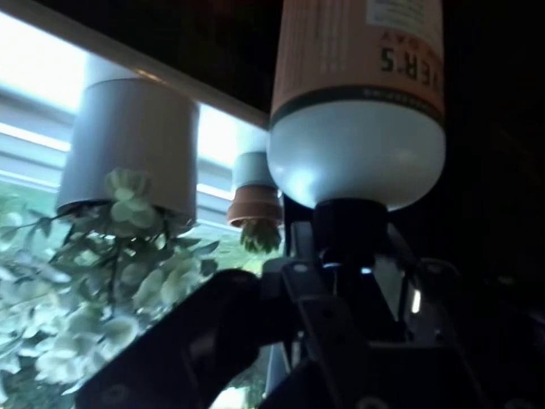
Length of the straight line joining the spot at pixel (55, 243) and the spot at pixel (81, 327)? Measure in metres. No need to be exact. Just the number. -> 0.07
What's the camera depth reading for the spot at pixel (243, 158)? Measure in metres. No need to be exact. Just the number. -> 0.40
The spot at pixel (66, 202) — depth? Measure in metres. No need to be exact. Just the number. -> 0.27
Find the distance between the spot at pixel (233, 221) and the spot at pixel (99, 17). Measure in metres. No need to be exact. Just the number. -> 0.20
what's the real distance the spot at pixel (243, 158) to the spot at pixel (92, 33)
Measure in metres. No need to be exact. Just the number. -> 0.17
